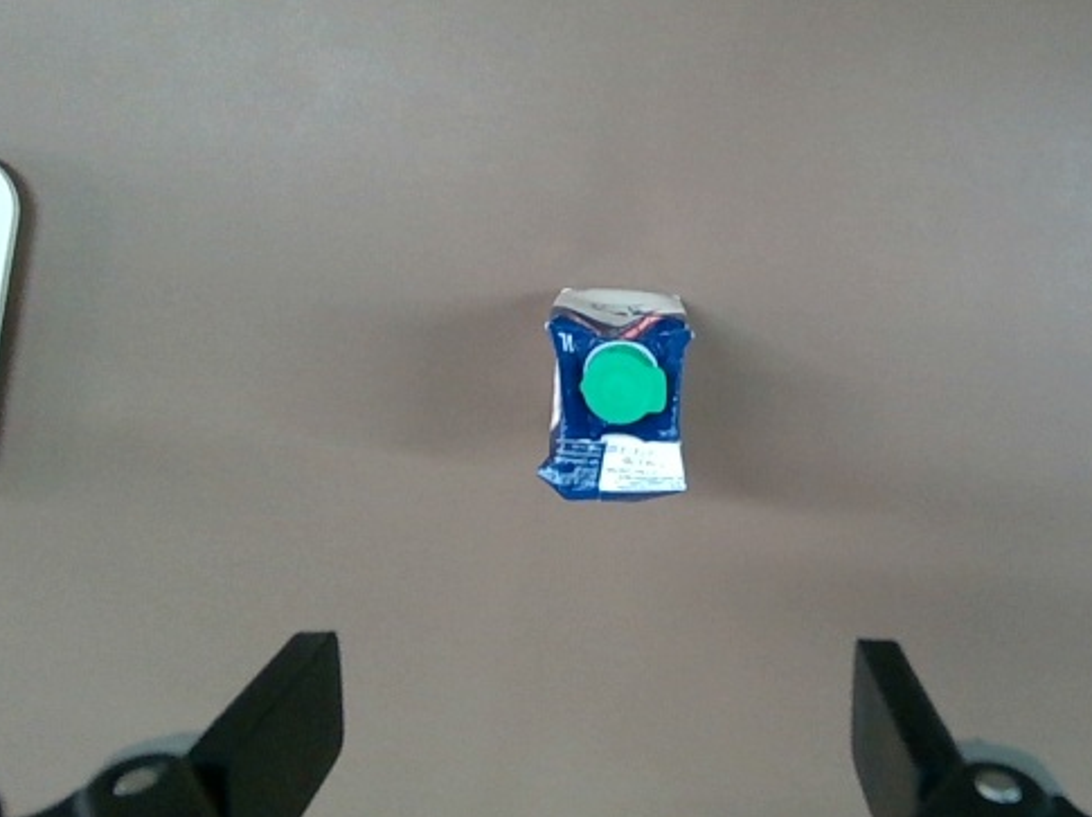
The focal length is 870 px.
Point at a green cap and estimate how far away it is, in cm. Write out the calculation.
Pixel: (624, 383)
Edges: (582, 383), (667, 383)
Apparent span = 667 - 582 = 85 px
True span ~ 3.5 cm
Distance from the camera = focal length * true span / apparent span = 870 * 3.5 / 85 = 35.8 cm
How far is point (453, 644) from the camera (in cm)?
57.5
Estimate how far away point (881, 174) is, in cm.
54.3
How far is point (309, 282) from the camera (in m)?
0.546
